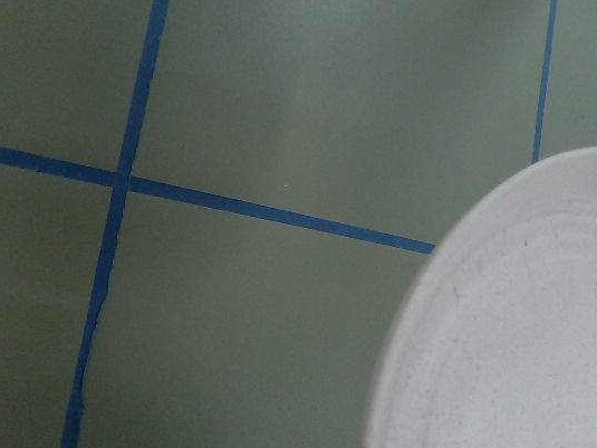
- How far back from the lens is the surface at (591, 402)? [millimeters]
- The depth is 207 millimeters.
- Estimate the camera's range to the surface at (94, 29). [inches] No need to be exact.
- I'd estimate 13 inches.
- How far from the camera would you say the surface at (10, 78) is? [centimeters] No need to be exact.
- I'd say 32 centimeters.
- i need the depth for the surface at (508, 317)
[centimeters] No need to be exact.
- I'd say 20 centimeters.
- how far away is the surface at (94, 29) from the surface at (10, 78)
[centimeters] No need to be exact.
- Estimated: 6 centimeters.
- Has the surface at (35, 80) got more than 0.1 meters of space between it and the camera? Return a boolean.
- true
